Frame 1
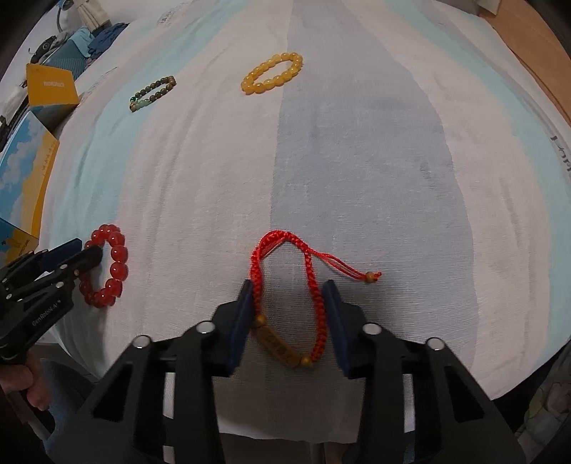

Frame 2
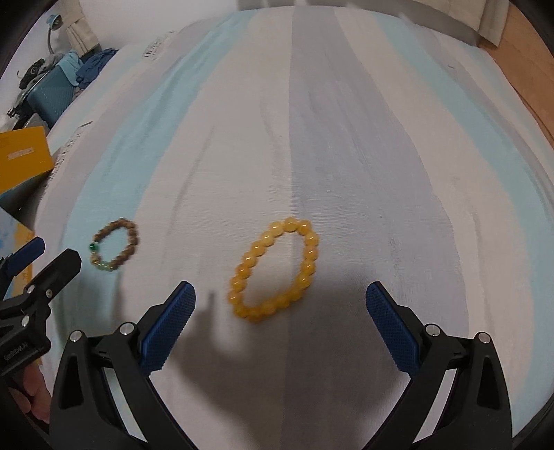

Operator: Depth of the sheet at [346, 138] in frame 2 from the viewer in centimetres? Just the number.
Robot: 19.8
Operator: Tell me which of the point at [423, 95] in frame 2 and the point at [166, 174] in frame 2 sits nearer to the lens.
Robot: point at [166, 174] in frame 2
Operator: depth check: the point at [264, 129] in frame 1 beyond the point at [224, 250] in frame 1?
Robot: yes
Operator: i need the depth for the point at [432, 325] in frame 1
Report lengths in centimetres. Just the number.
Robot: 10.7
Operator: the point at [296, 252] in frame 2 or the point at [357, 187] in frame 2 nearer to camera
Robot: point at [296, 252] in frame 2
